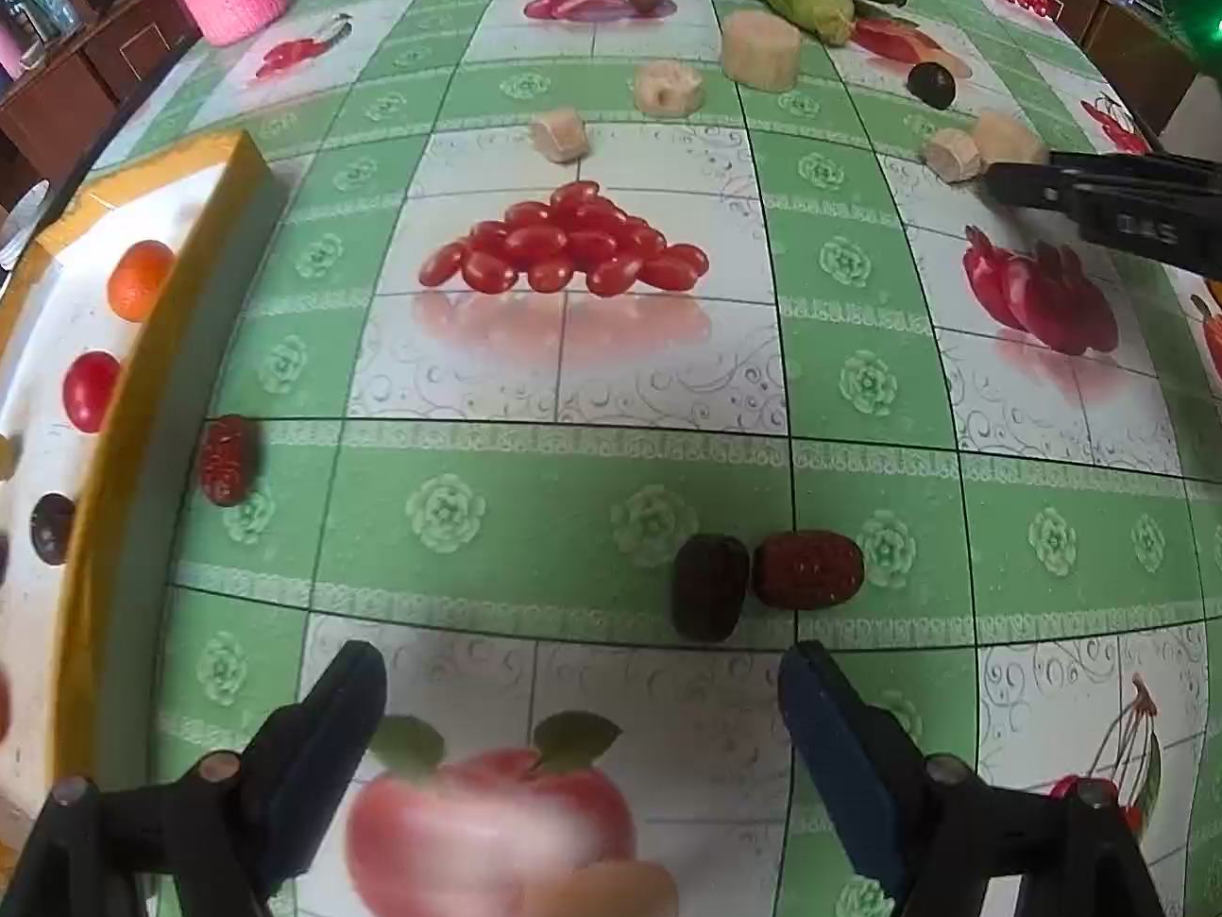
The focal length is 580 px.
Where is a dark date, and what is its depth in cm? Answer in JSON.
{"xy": [709, 587], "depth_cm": 13.2}
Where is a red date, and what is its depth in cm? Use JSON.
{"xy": [808, 570], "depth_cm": 13.1}
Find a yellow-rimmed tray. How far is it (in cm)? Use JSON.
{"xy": [240, 162], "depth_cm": 17.0}
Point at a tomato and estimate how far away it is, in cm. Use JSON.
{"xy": [91, 391], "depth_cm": 16.1}
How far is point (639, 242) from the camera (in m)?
0.18
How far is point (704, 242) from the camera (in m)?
0.18
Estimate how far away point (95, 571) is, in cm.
11.8
